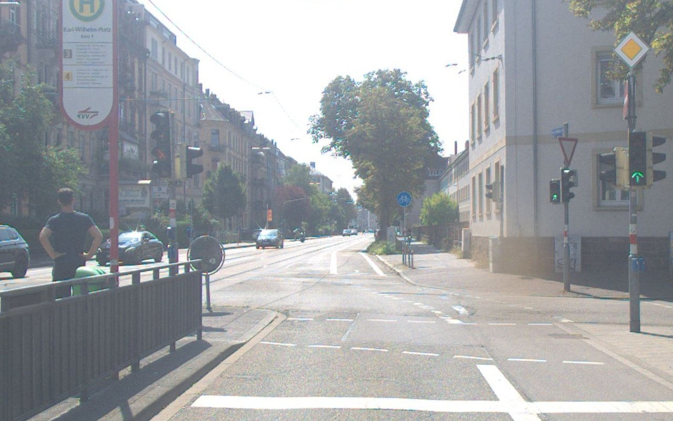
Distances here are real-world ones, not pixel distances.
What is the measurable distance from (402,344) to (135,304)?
4.35m

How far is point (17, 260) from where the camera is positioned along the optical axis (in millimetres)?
28152

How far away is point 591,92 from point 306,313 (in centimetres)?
1424

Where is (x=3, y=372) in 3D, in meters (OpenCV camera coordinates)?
(-2.13, 1.00, 5.67)

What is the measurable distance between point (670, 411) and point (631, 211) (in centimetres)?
1895

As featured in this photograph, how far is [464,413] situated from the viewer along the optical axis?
23.7 feet

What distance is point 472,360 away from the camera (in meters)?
10.4

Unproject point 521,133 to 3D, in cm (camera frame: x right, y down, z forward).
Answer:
(582, -234, 2653)

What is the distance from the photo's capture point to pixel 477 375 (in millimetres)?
9309

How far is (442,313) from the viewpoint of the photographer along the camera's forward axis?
52.4 feet

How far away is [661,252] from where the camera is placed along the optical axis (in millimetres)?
24631

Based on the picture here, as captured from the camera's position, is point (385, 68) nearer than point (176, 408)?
No

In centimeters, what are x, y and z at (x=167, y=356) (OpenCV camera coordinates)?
(-185, 153, 952)

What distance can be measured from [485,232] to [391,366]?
2360 centimetres

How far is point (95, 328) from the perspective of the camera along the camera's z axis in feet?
24.0

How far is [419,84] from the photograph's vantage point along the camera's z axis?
6722 centimetres

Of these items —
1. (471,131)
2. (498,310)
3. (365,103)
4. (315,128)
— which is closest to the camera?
(498,310)

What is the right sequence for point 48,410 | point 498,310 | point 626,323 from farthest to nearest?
1. point 498,310
2. point 626,323
3. point 48,410

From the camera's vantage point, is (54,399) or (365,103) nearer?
(54,399)

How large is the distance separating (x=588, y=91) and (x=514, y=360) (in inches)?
673

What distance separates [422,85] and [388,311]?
171ft

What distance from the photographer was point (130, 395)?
742 cm
